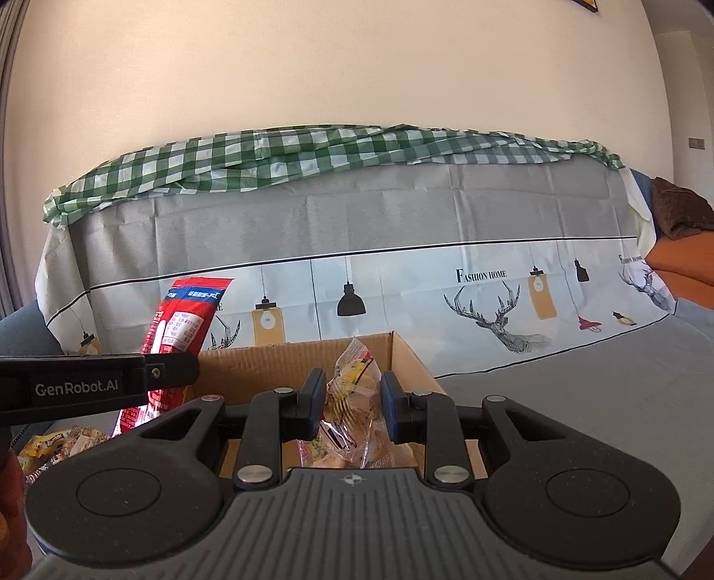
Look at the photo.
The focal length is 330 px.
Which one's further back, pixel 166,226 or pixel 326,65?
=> Pixel 326,65
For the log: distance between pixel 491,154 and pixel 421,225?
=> 11 inches
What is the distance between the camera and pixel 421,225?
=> 27 inches
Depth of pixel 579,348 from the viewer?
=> 23 inches
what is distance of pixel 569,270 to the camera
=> 29 inches
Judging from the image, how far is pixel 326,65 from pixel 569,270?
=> 32 inches
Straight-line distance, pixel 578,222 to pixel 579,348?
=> 16 inches
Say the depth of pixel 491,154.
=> 28 inches
